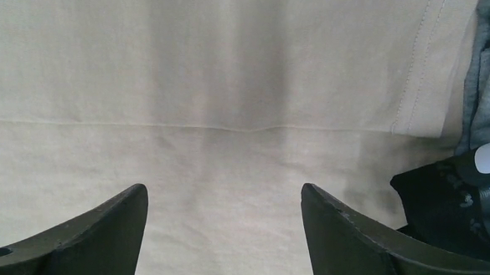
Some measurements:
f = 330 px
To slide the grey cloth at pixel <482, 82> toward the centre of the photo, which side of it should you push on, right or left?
right

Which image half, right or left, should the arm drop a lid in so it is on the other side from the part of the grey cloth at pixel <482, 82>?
left

